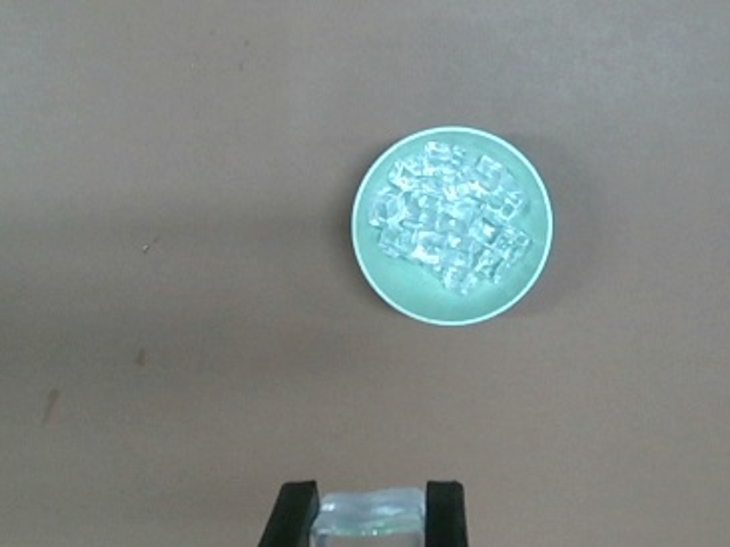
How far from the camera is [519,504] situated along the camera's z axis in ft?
1.984

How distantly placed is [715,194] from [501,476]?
268mm

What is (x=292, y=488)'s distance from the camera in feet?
0.522

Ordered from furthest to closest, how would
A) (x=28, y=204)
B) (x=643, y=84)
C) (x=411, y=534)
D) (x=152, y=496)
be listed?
(x=152, y=496) > (x=28, y=204) > (x=643, y=84) > (x=411, y=534)

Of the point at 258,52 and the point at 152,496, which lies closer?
the point at 258,52

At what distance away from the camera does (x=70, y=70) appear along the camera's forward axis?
0.569 meters

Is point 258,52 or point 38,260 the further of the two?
point 38,260

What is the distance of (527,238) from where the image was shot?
0.532 meters

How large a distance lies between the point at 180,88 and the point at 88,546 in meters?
0.373

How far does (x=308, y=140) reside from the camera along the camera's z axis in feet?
1.847

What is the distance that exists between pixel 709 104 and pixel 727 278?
0.129m

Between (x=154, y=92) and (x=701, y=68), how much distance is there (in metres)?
0.393

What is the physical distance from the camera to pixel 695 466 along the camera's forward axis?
58.6cm

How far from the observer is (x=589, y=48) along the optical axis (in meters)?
0.532

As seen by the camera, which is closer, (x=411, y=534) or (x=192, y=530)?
(x=411, y=534)

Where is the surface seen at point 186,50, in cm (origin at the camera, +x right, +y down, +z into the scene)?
(-12.8, -16.0, 55.8)

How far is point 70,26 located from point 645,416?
514 mm

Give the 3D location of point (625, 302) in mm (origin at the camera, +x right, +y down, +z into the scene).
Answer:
(194, 21, 565)

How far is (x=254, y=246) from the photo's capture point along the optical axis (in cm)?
58.2

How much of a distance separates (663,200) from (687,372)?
133mm

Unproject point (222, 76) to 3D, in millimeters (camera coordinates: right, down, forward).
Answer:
(-102, -142, 559)

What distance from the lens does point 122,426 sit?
0.621 metres

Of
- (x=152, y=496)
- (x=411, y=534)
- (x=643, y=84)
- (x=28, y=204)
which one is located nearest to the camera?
(x=411, y=534)
